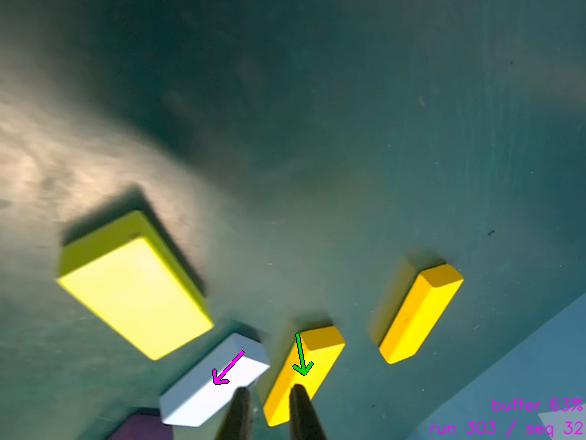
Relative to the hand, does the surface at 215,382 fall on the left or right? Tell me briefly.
Left.
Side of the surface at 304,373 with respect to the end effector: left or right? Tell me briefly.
Right, that's it.
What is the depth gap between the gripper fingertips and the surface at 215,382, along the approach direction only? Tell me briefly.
5.0 cm from the fingertips.
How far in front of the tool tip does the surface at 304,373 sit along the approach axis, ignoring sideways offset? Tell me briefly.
Still 7.6 cm.
